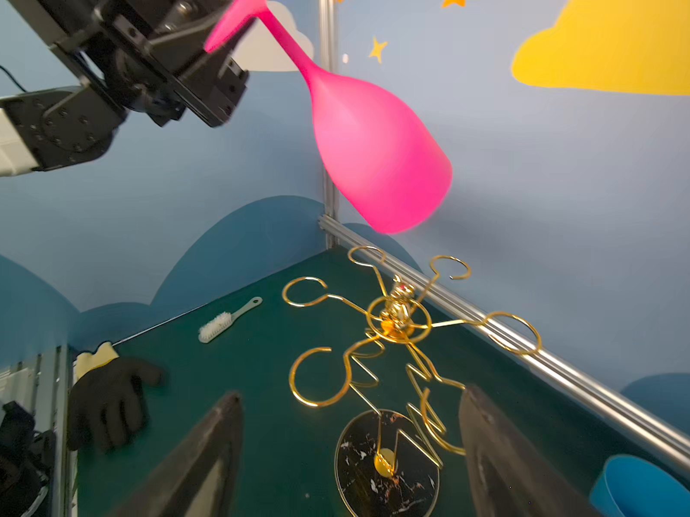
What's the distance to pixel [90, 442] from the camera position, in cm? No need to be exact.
51 cm.

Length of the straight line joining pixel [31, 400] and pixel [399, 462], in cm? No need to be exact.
68 cm.

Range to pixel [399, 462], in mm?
462 mm.

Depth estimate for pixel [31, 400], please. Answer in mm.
568 mm.

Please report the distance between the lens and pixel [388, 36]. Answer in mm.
598 mm.

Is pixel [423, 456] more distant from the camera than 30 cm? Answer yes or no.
Yes.

